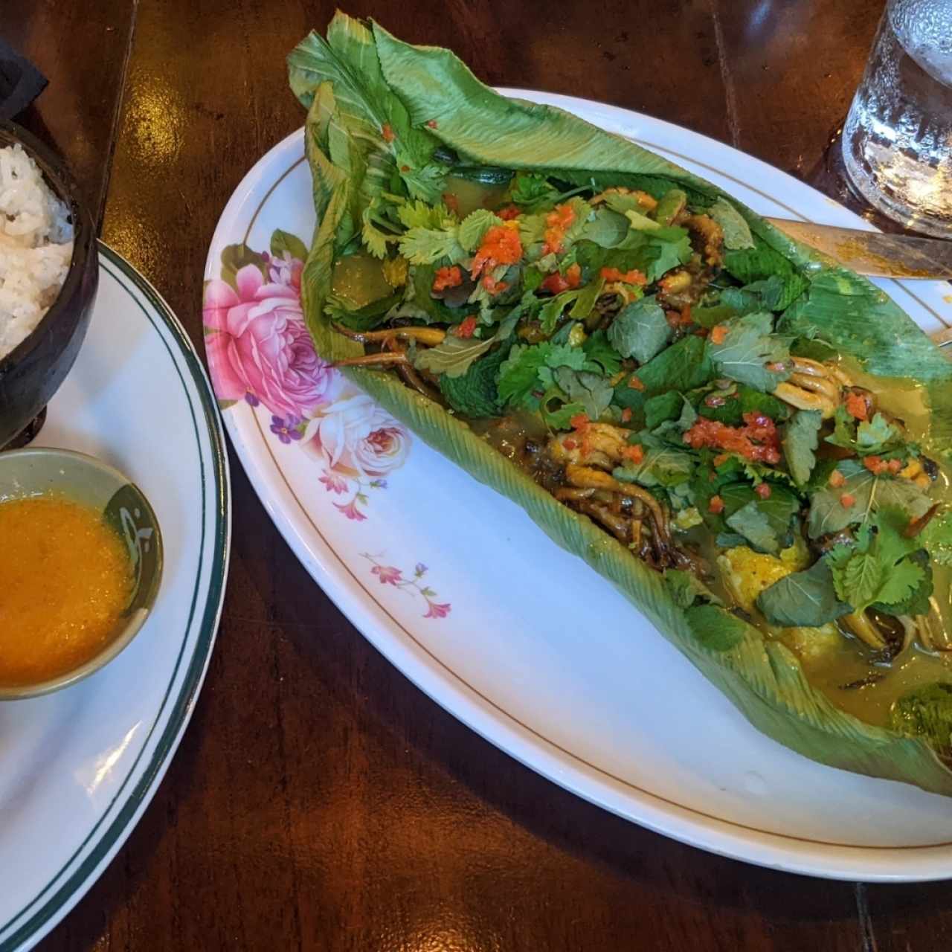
[request] I want the one farther from the camera, the green vegetable piece at (862, 499) or the surface at (211, 24).
[reply] The surface at (211, 24).
[request] I want the one farther from the camera, the surface at (4, 25) or the surface at (294, 375).
[reply] The surface at (4, 25).
[request] What's the depth to the surface at (857, 326)?
[reply] That's 539 millimeters.
[request] Compute the norm of the vector from the surface at (211, 24) to the green vegetable piece at (862, 499).
[reply] That's roughly 414 millimeters.
